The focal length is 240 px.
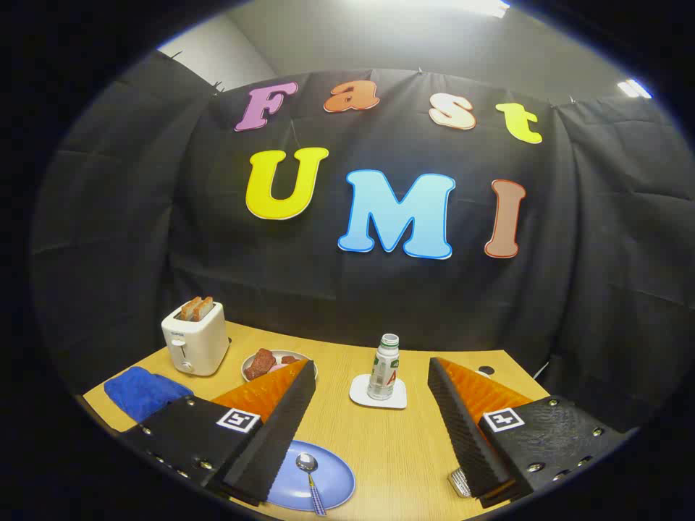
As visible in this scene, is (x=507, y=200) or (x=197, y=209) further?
(x=197, y=209)

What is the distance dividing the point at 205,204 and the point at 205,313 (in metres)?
0.52

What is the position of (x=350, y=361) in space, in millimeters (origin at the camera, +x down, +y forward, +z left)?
(354, 668, -1)

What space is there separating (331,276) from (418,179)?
0.44 metres

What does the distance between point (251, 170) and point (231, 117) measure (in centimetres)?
37.1

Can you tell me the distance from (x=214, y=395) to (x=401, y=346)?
0.61m

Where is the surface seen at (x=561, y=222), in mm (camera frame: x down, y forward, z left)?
(-171, 579, -752)

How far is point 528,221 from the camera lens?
0.61m

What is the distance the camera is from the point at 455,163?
2.061 feet

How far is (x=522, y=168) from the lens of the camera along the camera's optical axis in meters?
0.58

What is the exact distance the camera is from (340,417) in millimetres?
408

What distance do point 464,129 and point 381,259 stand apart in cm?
58.1

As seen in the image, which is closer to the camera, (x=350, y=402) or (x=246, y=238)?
(x=350, y=402)

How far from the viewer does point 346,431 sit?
1.179ft

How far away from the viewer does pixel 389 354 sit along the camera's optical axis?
1.486 feet

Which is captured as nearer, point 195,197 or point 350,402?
point 350,402

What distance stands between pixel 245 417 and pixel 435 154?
789 millimetres

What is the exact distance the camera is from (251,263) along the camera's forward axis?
2.592ft

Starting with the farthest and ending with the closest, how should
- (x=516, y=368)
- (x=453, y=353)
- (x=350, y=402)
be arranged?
(x=453, y=353)
(x=516, y=368)
(x=350, y=402)

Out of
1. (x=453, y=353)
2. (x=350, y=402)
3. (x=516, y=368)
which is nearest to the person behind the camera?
(x=350, y=402)

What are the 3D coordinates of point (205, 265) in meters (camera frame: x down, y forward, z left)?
(0.018, 0.831, 0.574)

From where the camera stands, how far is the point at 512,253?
635mm

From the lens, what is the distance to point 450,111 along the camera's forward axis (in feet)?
1.97
